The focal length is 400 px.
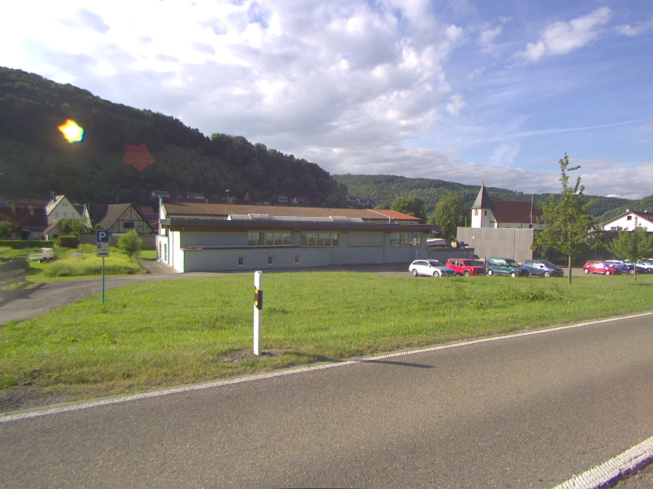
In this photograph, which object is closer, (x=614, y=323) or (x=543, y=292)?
(x=614, y=323)

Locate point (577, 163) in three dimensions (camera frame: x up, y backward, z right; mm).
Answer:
(4336, -22674, 13985)

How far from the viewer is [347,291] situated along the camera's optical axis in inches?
672

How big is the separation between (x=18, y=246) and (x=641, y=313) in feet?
241

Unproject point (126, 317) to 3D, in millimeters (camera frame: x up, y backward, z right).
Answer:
(-1736, -9856, -4953)

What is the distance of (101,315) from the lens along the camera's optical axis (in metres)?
9.82

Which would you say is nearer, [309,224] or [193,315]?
[193,315]

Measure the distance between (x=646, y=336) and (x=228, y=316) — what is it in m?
8.87

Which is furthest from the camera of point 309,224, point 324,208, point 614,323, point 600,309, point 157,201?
point 324,208

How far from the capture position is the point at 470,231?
67956 millimetres

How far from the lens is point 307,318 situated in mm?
10689

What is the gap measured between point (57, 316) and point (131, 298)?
6.17m

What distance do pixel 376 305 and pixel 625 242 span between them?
25.9m

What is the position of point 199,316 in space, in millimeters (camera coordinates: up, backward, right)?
(-1773, -10239, -3270)

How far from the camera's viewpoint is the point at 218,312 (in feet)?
35.3

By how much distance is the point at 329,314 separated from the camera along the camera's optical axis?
448 inches

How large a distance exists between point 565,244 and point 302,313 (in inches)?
748

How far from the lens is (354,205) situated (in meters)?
77.3

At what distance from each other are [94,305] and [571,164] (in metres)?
24.2

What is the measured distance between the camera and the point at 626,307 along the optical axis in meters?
10.5

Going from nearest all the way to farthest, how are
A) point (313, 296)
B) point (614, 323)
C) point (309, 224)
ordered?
point (614, 323)
point (313, 296)
point (309, 224)

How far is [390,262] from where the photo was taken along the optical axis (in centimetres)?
4783

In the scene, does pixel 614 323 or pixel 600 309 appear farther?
pixel 600 309
